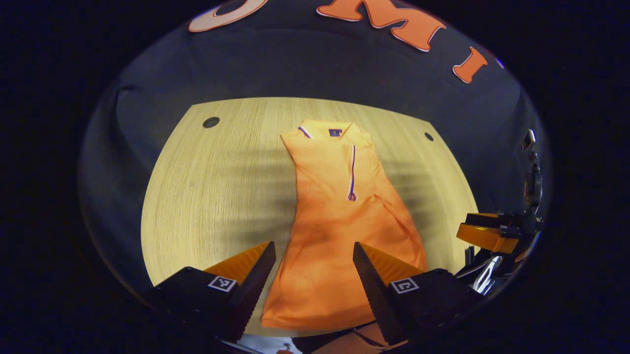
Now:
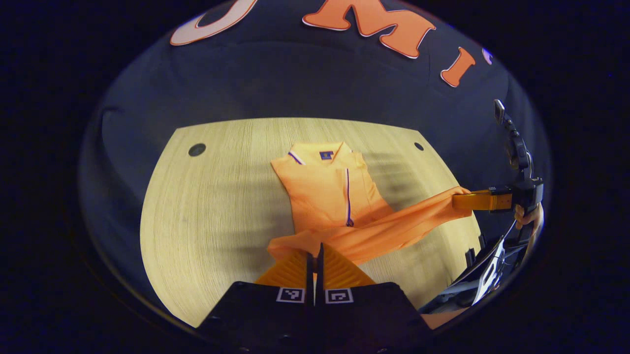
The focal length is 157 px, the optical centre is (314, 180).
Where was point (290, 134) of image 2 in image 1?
[301, 113]
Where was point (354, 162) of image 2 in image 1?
[362, 141]
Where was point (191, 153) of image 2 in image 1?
[205, 125]
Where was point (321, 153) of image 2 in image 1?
[330, 130]
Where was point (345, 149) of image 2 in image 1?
[354, 129]
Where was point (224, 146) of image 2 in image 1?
[237, 120]
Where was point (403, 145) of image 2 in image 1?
[413, 133]
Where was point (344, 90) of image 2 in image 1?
[356, 75]
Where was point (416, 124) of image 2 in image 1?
[428, 116]
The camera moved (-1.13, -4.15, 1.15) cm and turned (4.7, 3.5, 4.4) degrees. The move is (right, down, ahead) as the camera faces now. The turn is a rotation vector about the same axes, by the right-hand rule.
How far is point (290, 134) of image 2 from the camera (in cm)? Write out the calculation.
In image 1: (301, 113)
Lens distortion: too large to triangulate
Depth by eye ≈ 47.9 cm
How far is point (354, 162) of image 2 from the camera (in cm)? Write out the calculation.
In image 1: (362, 141)
Lens distortion: too large to triangulate
Depth by eye ≈ 41.6 cm
